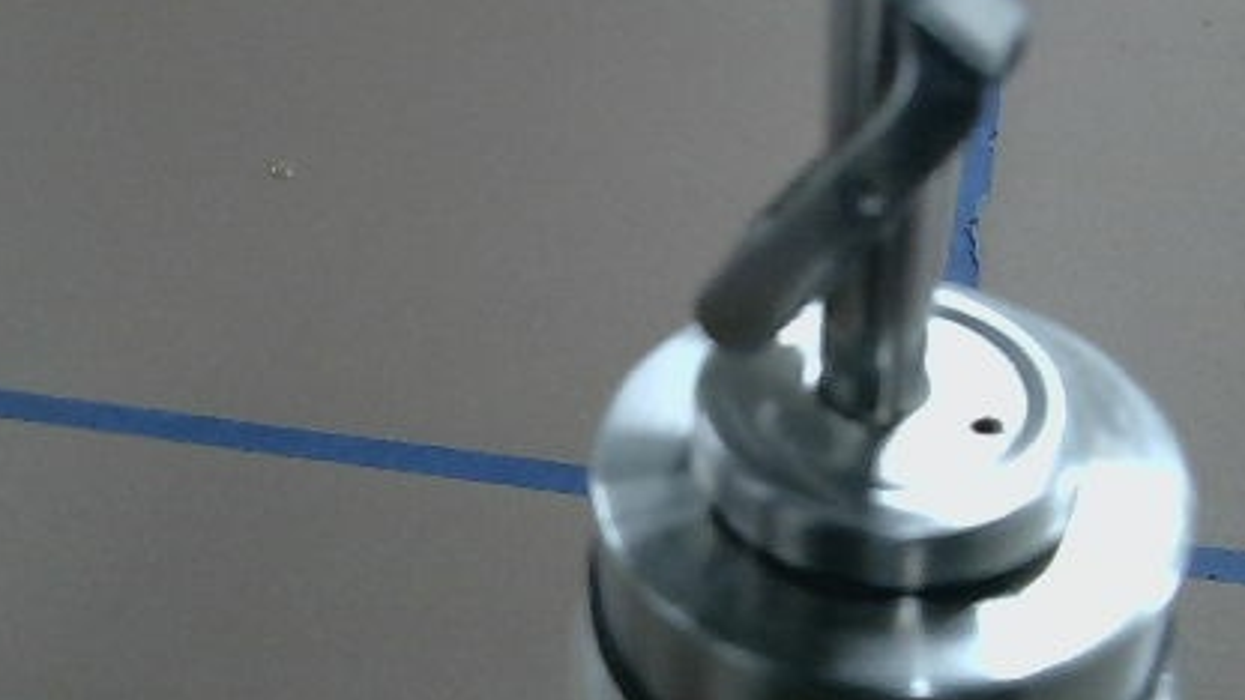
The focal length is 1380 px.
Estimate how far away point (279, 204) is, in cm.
42.6
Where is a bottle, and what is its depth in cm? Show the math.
Position in the image: (893, 507)
Edge pixels: (596, 529), (1185, 559)
Apparent size = sqrt((1185 - 596)^2 + (559 - 529)^2) = 590 px
Actual size ≈ 4.9 cm
Depth = focal length * actual size / apparent size = 1380 * 4.9 / 590 = 11.5 cm
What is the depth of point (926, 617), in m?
0.108
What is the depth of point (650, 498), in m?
0.117
